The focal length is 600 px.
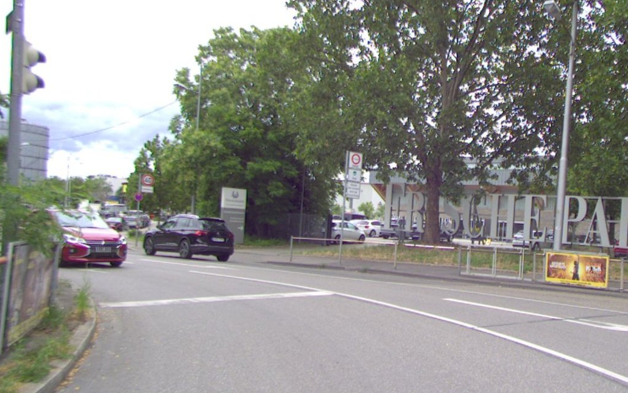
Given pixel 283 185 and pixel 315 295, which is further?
pixel 283 185

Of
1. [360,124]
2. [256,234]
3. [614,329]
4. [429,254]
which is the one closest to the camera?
[614,329]

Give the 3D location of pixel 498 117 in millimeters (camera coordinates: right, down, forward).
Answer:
(8940, -3704, 28576)

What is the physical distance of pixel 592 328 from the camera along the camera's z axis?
8.19 m

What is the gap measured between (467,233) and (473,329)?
69.5ft

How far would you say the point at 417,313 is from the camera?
30.7 ft

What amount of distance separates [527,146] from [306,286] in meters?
20.7

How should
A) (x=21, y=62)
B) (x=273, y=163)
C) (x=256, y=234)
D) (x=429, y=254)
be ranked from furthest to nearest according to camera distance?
(x=256, y=234), (x=273, y=163), (x=429, y=254), (x=21, y=62)

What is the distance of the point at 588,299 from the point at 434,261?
10379 mm

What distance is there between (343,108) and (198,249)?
8422 millimetres

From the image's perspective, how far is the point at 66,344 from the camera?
20.7ft

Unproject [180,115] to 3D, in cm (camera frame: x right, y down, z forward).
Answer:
(-823, -491, 4031)

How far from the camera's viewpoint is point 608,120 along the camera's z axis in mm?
18242

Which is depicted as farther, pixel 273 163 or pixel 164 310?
pixel 273 163

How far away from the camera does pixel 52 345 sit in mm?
5971

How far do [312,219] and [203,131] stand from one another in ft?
31.8

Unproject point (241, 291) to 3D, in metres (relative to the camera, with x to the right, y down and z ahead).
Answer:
(-1.34, 1.75, 11.77)

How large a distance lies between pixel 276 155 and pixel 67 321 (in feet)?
97.7

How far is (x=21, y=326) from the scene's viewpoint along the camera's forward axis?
6102mm

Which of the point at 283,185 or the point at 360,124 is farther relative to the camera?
the point at 283,185

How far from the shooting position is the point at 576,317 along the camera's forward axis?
362 inches

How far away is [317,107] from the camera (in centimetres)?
2620

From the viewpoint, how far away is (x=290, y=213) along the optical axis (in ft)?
136
